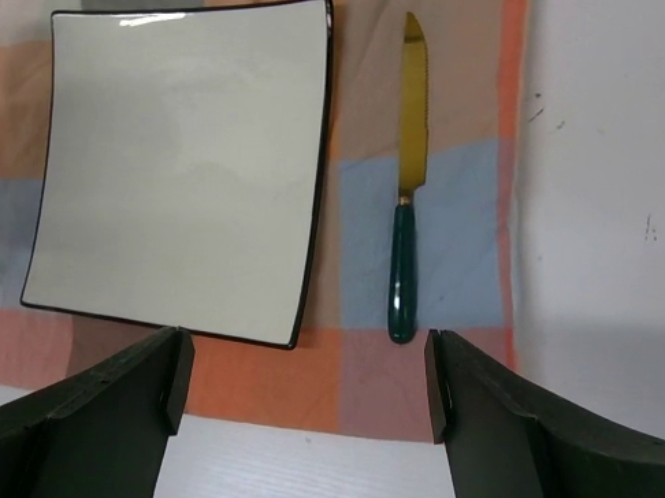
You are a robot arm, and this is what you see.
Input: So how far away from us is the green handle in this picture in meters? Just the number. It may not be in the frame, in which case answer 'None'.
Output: 0.312
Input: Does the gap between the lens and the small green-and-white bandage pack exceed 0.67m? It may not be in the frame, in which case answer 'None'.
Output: None
